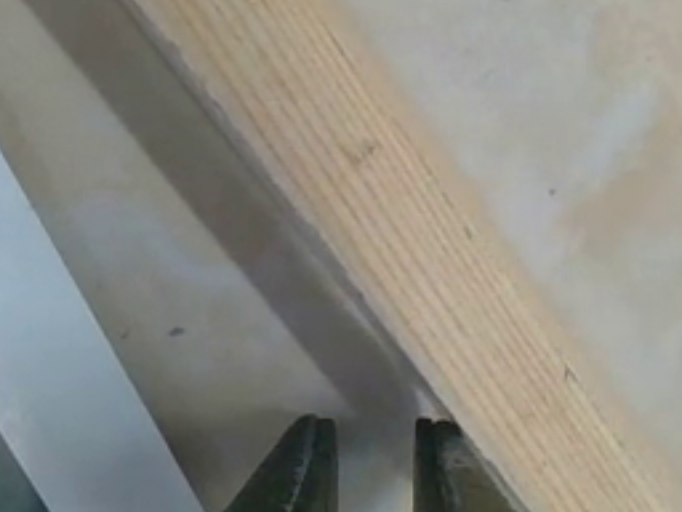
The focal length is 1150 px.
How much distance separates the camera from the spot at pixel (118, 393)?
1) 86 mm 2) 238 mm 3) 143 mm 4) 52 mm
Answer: 3
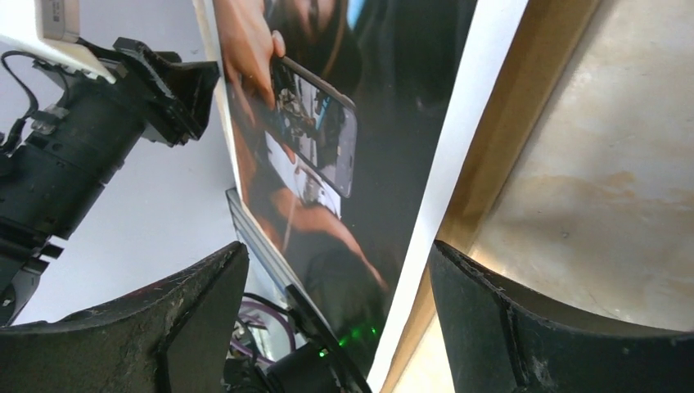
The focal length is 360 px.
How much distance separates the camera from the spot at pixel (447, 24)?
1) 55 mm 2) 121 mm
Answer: 2
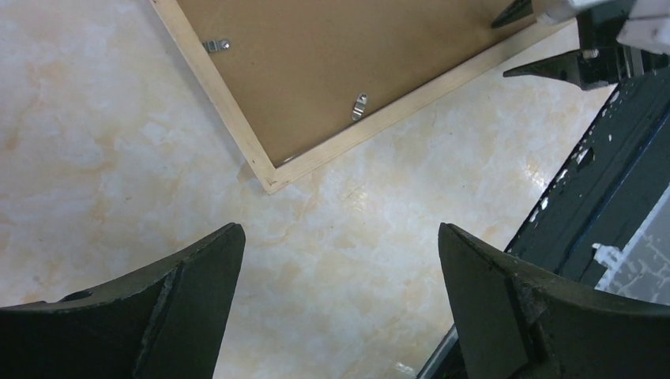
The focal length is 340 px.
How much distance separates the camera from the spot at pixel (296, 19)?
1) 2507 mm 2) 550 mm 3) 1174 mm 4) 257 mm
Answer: 4
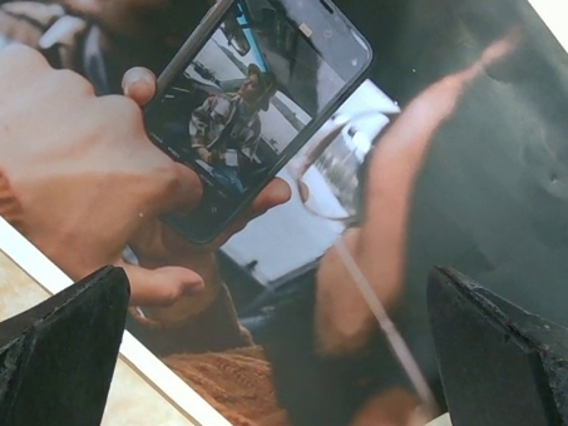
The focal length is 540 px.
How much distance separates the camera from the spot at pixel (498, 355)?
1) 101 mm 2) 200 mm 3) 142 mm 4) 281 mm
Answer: 1
